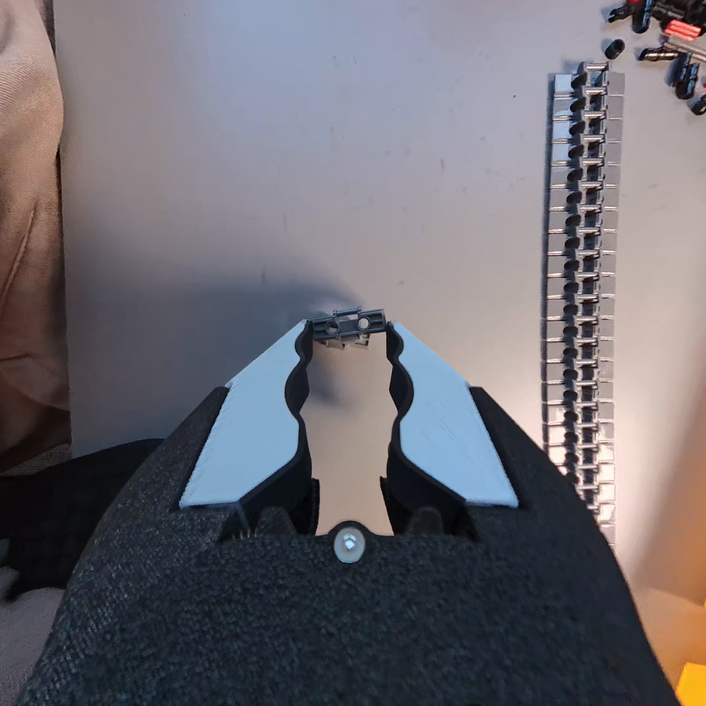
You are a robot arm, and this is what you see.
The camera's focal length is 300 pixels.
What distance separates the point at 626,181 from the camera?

About 16.6 centimeters from the camera.

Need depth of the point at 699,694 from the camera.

17.1 centimeters or so.

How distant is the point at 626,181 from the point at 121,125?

Looks like 28.2 centimeters.

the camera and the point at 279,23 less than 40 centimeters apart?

yes

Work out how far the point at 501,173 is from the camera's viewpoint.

The point at 501,173 sits about 16.6 centimeters away.

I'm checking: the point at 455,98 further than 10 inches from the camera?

no

